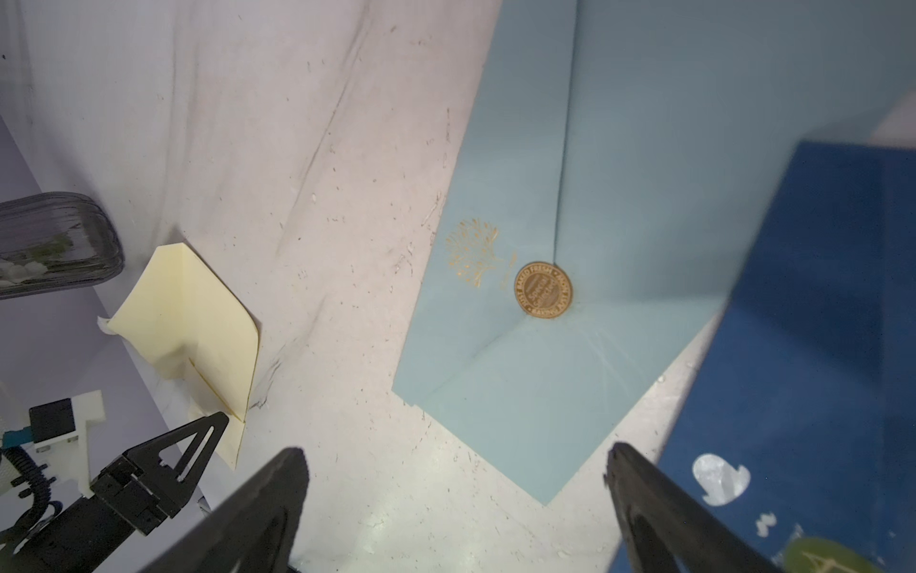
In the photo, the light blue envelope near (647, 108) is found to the right of the gripper.
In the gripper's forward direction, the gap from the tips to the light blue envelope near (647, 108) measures 0.055 m.
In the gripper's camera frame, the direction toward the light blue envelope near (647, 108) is up.
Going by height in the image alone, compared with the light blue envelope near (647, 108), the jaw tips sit lower.
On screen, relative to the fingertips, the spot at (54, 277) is higher.
